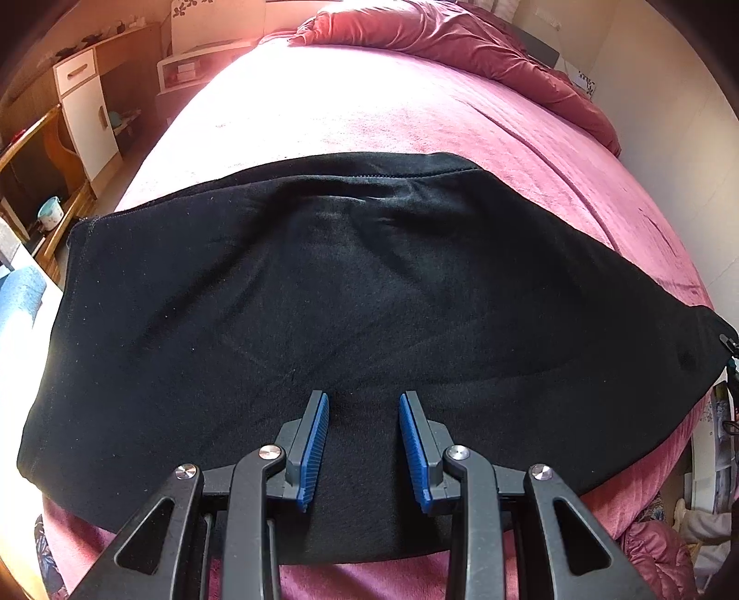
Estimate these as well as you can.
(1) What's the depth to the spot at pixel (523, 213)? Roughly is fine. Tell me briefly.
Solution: I'd estimate 19 centimetres.
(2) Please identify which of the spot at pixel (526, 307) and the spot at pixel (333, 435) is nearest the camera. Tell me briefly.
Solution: The spot at pixel (333, 435).
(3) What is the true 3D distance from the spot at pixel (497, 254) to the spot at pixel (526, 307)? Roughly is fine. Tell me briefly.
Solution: 4 centimetres or so.
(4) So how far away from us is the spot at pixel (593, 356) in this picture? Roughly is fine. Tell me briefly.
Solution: About 15 centimetres from the camera.
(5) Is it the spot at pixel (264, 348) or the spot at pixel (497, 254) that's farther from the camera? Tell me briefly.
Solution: That would be the spot at pixel (497, 254).
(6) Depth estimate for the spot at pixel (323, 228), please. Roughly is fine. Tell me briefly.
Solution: Approximately 16 centimetres.
